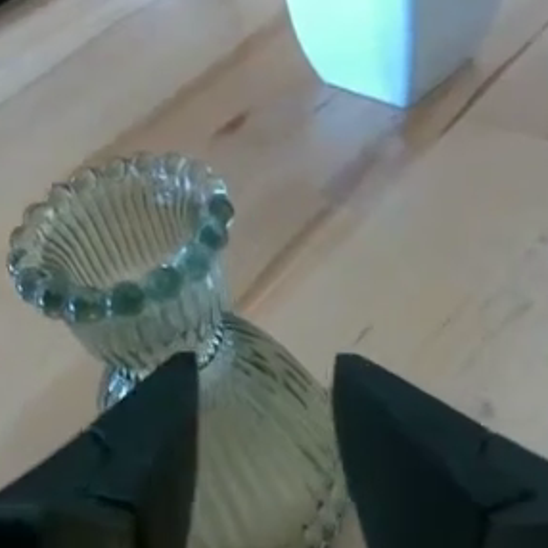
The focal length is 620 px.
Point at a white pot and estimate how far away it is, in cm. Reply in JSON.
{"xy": [393, 8], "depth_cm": 22.0}
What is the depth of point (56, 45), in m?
0.367
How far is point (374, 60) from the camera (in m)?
0.244
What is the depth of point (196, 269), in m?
0.098
